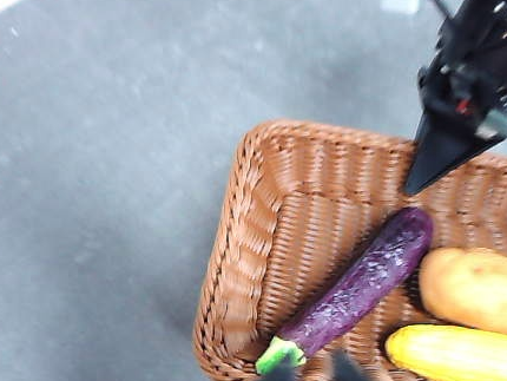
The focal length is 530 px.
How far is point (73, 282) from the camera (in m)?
0.499
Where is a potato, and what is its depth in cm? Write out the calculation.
Location: (481, 288)
Edge pixels: (475, 327), (492, 250)
Size in pixels = √((492 - 475)² + (327 - 250)²) = 79 px
Real size ≈ 6.2 cm
Depth = focal length · real size / size in pixels = 530 · 6.2 / 79 = 41.6 cm
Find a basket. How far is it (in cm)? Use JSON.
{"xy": [313, 188], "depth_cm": 50.8}
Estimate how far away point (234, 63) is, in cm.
63.5
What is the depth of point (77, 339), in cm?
47.3
